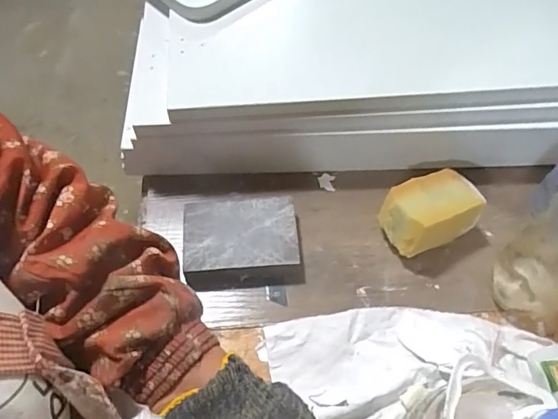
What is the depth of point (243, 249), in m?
0.419
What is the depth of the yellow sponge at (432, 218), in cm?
43.3
